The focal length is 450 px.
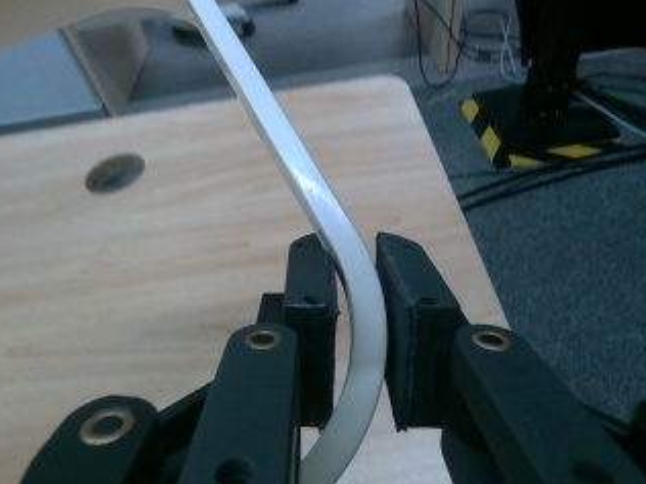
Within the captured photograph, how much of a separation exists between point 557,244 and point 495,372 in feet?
3.555

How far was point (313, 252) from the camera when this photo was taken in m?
0.100

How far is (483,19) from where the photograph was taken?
165.6 cm

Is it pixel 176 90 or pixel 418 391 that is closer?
pixel 418 391

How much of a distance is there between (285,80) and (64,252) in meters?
1.382

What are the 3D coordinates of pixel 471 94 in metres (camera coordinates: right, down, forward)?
(0.466, -0.463, 1.401)

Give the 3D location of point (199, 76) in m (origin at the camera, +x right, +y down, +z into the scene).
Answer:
(-0.465, -0.622, 1.649)

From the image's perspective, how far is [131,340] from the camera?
24.6 centimetres

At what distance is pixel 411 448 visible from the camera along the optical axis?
0.195 m

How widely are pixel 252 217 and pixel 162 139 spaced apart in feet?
0.446

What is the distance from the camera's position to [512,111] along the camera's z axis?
129.9 centimetres

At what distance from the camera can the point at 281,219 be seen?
0.296 meters

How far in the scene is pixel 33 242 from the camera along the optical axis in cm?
31.0

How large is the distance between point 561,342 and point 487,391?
94.3cm

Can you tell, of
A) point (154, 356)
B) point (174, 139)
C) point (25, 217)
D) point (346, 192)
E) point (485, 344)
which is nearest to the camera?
point (485, 344)

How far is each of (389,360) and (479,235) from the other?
103.4cm

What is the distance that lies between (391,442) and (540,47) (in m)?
1.215

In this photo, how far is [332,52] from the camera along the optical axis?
1.648m

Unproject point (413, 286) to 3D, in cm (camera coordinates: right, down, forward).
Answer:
(1.7, 0.8, 8.3)

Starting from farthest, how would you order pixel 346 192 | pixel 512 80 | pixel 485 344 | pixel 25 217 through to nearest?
1. pixel 512 80
2. pixel 25 217
3. pixel 346 192
4. pixel 485 344

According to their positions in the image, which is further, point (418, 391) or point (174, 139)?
point (174, 139)

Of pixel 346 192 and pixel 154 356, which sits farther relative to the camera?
pixel 346 192

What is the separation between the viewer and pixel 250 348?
0.229 ft
